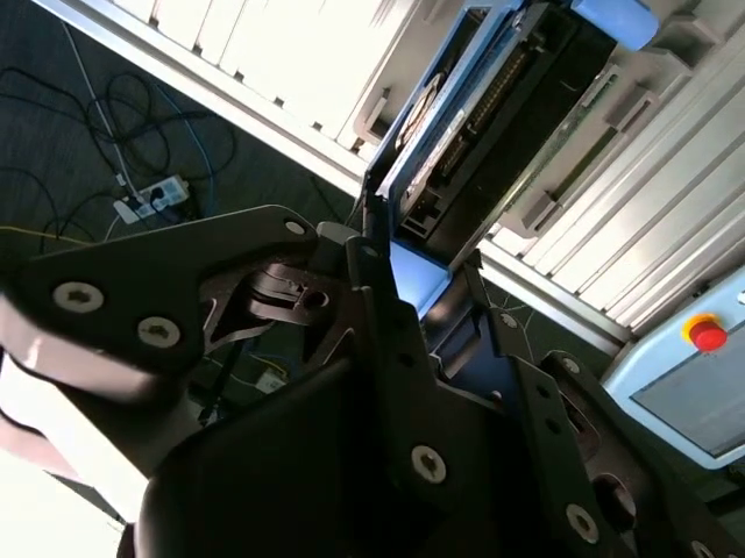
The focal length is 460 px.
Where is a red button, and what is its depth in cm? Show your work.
Location: (707, 336)
Opposite edges: (702, 322), (715, 349)
Size in pixels = √((715 − 702)² + (349 − 322)²) = 30 px
Physical size ≈ 2.9 cm
Depth = focal length × physical size / size in pixels = 460 × 2.9 / 30 = 44.5 cm
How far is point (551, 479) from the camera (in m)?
0.075
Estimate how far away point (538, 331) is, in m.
1.538
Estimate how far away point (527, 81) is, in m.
0.119
